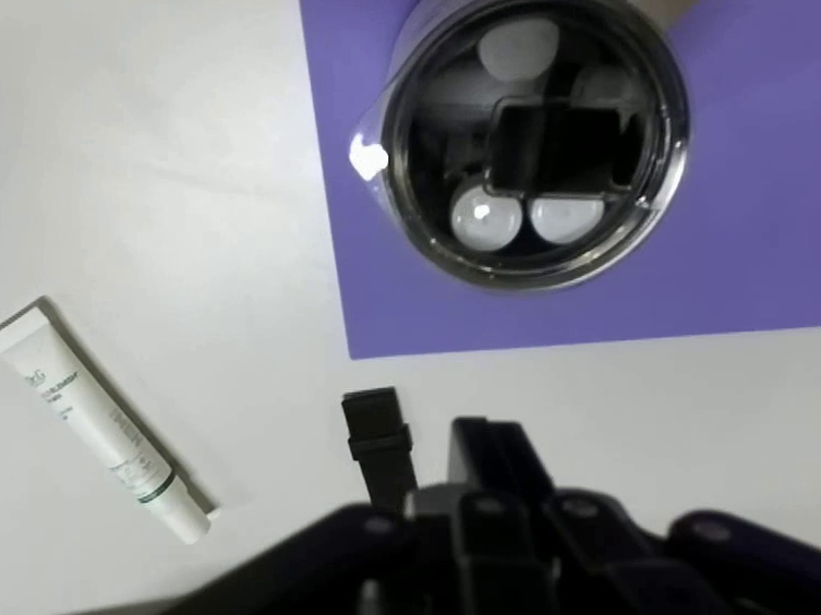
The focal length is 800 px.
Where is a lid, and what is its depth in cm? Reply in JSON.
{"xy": [446, 232], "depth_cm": 23.8}
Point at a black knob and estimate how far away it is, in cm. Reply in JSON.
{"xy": [559, 149], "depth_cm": 22.3}
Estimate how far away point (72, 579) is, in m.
0.46
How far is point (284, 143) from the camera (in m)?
0.32
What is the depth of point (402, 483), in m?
0.40
